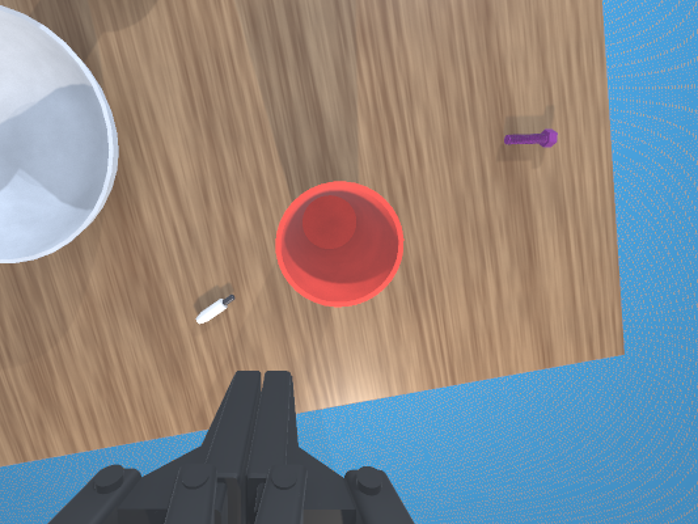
Q1. depth of pixel x=360, y=411
Report lengths in centimetres. Format: JSON
A1. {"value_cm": 134.0}

Q2. Need depth of the cup at pixel x=339, y=244 from the camera. Report lengths in centimetres. Format: JSON
A2. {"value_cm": 30.0}

Q3. ok so pixel x=59, y=219 and pixel x=557, y=96, which one is further away from the camera in this shot
Format: JSON
A3. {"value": "pixel x=557, y=96"}

Q4. For this photo, is pixel x=56, y=383 or pixel x=108, y=16 closer to the camera? Format: JSON
A4. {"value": "pixel x=108, y=16"}

Q5. What distance separates the plug at pixel x=214, y=309 from the camera, in centimetres? Format: JSON
A5. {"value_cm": 29.5}

Q6. What is the distance between the camera and the bolt at pixel x=540, y=139, in centimetres? Format: JSON
A6. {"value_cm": 29.1}

Q7. Between the bolt at pixel x=540, y=139 and pixel x=173, y=108, how far is it, in centimetres? Format: JSON
A7. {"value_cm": 29.7}

